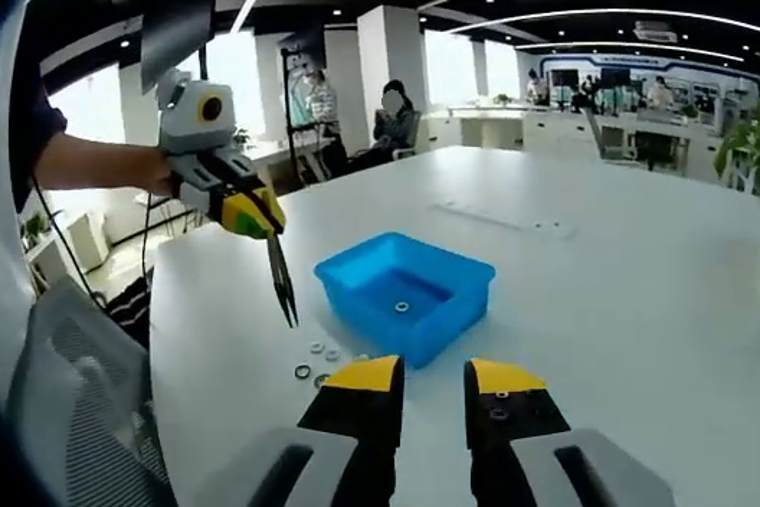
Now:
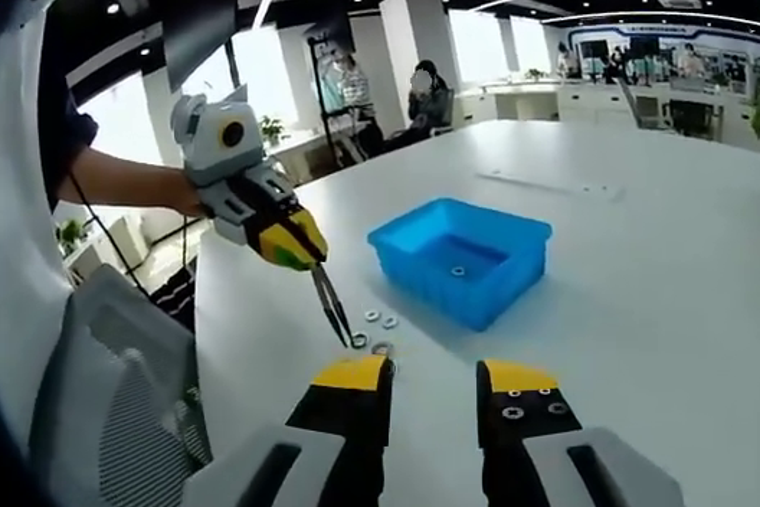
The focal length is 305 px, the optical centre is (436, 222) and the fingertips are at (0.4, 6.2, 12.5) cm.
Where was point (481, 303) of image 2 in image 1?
[422, 340]
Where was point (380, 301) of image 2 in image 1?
[325, 333]
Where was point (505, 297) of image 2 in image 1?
[446, 336]
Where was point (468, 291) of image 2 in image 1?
[410, 328]
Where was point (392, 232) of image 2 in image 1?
[340, 265]
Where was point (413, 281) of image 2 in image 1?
[357, 316]
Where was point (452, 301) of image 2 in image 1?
[393, 337]
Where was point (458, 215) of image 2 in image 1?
[406, 250]
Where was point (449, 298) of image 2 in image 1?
[391, 334]
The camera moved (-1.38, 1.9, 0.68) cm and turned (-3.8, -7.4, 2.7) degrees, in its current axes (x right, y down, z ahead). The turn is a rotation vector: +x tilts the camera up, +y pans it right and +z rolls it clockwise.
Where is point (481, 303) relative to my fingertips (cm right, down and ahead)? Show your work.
Same point in image 1: (422, 340)
Lens distortion: too large to triangulate
Estimated depth ≈ 23.0 cm
Right of the camera ≈ 3.5 cm
Down from the camera ≈ 6.3 cm
Offset = (right, down, depth) - fingertips = (3.5, 6.3, 23.0) - (0.4, 6.2, 12.5) = (3.1, 0.1, 10.5) cm
Would the fingertips close on that exact spot? no
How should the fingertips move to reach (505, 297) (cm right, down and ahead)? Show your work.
Same point in image 1: (446, 336)
Lens distortion: too large to triangulate
Estimated depth ≈ 25.5 cm
Right of the camera ≈ 6.1 cm
Down from the camera ≈ 6.5 cm
Offset = (right, down, depth) - fingertips = (6.1, 6.5, 25.5) - (0.4, 6.2, 12.5) = (5.7, 0.3, 13.0) cm
Would the fingertips close on that exact spot? no
